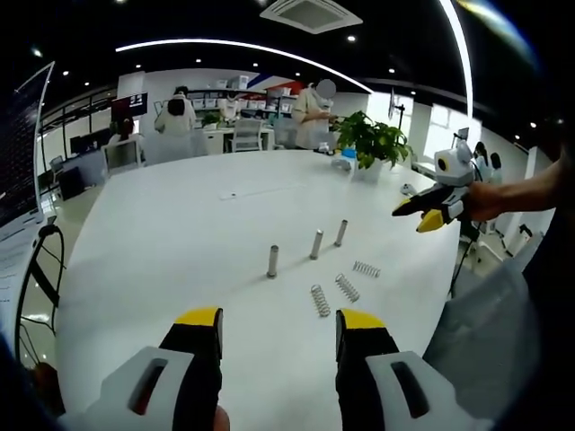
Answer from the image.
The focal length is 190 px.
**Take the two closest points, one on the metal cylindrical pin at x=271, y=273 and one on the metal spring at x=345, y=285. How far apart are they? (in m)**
0.100

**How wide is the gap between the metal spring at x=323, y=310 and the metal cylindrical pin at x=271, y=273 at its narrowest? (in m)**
0.060

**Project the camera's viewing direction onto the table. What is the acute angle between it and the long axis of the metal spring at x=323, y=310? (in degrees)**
13

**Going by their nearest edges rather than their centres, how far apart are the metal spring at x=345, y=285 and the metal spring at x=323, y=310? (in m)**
0.032

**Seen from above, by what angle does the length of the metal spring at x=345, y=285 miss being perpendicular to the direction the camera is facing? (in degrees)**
63

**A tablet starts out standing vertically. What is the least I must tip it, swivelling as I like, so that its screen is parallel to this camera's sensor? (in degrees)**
29

